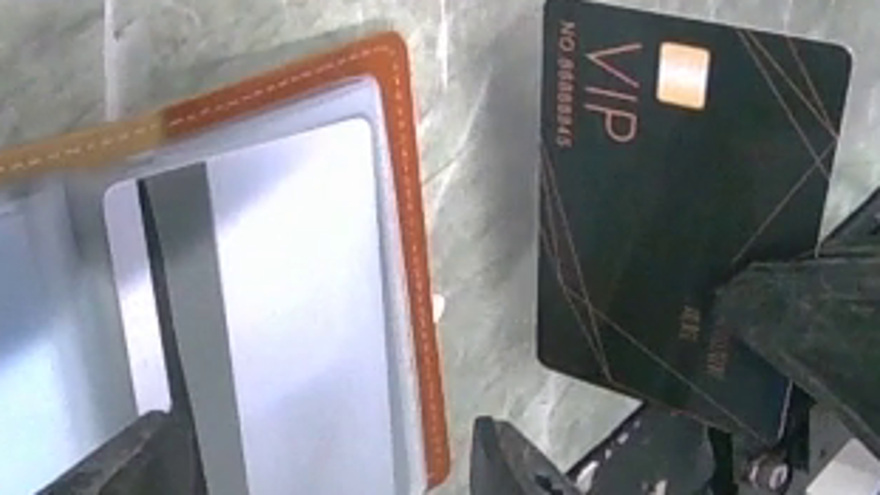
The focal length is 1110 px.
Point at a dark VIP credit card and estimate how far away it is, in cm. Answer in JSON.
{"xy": [689, 131], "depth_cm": 19.4}
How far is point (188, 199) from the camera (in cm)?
18.2
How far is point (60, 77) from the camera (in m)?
0.174
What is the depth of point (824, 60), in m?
0.175
